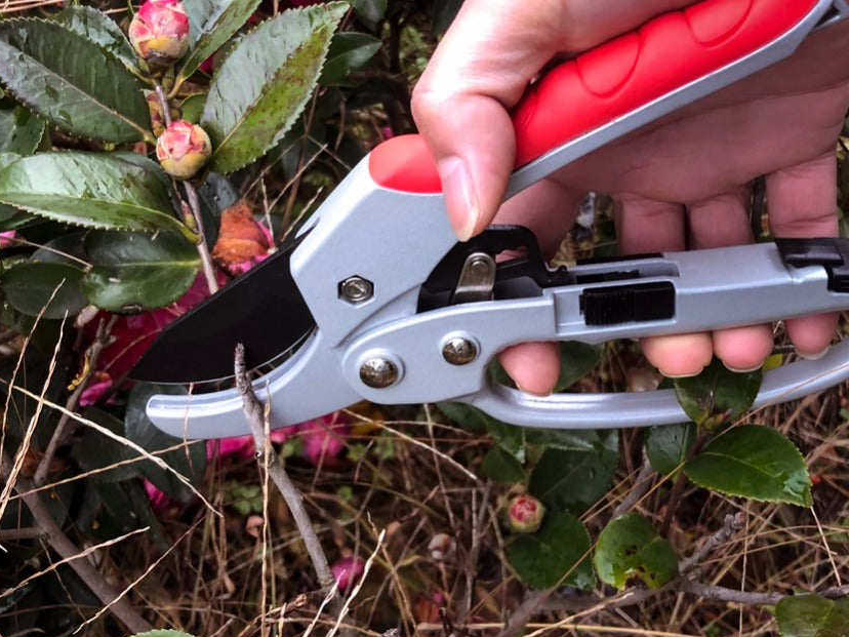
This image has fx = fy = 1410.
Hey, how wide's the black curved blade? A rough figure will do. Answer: 0.02 meters
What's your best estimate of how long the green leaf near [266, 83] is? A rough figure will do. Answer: 0.05 meters
